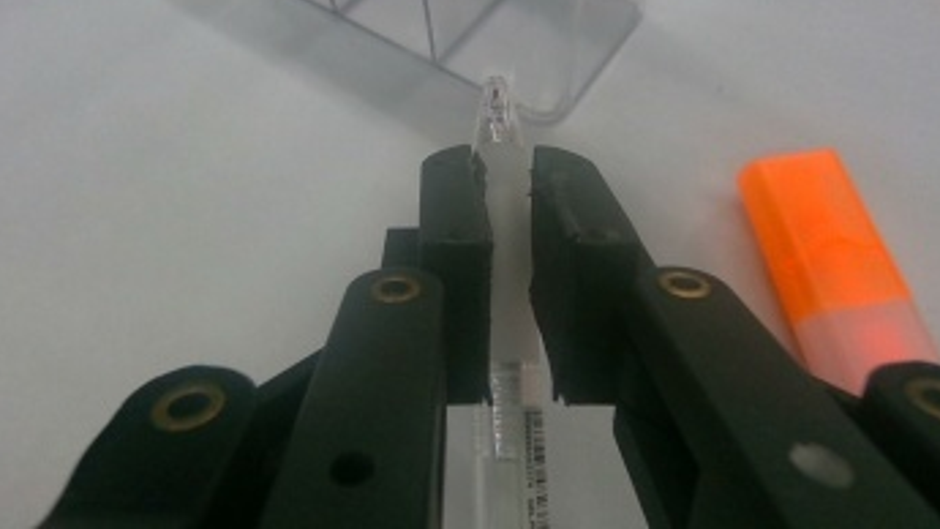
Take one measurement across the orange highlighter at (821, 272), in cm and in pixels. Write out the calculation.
Actual size ≈ 2.5 cm
Edges: (778, 293), (884, 243)
Size in the image = √((884 - 778)² + (293 - 243)²) = 117 px
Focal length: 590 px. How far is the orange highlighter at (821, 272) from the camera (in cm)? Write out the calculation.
Depth = focal length × actual size / size in the image = 590 × 2.5 / 117 = 12.6 cm
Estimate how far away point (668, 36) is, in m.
0.187
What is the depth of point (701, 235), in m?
0.153
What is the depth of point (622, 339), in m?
0.078
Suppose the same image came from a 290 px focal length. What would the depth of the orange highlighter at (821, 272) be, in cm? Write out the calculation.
Depth = focal length × actual size / size in the image = 290 × 2.5 / 117 = 6.2 cm
